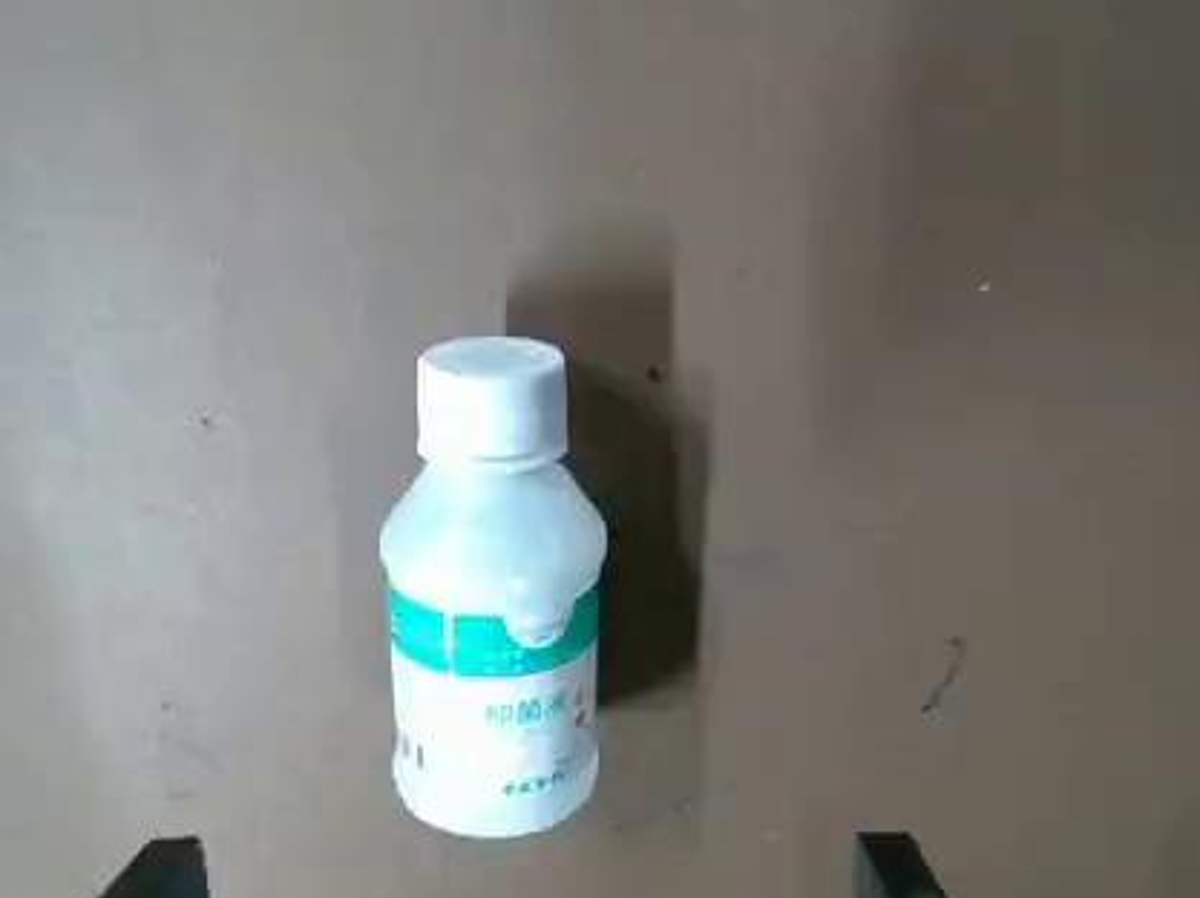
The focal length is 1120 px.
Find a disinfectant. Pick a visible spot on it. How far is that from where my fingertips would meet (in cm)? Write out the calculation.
Where the fingertips would meet: pixel (541, 847), depth ~ 15.6 cm
Disinfectant: pixel (490, 608), depth ~ 21.6 cm
Ahead = object depth - fingertip depth = 21.6 - 15.6 = 6.0 cm
Right of the fingertips ~ -1.3 cm
Down from the fingertips ~ -2.5 cm
Distance = sqrt(ahead**2 + right**2 + down**2) = sqrt(6.0**2 + (-1.3)**2 + (-2.5)**2) = 6.6 cm
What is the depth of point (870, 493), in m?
0.244
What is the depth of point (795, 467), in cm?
24.3
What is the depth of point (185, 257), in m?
0.242
